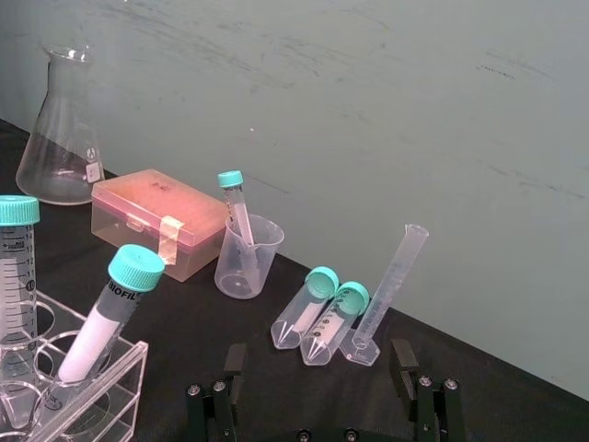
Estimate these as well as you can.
Between the spot at pixel <463, 146> and the spot at pixel <85, 91>, which is further from where the shot was taken?
=> The spot at pixel <463, 146>.
Give me the range from the camera to the spot at pixel <184, 140>.
=> Approximately 73.8 centimeters.
Depth to the spot at pixel <172, 403>, please.
=> Approximately 24.4 centimeters.
Which is nearer in depth, the spot at pixel <417, 284> or the spot at pixel <106, 243>?
=> The spot at pixel <106, 243>.
More than 30 centimeters between the camera and the spot at pixel <395, 192>?
=> Yes.
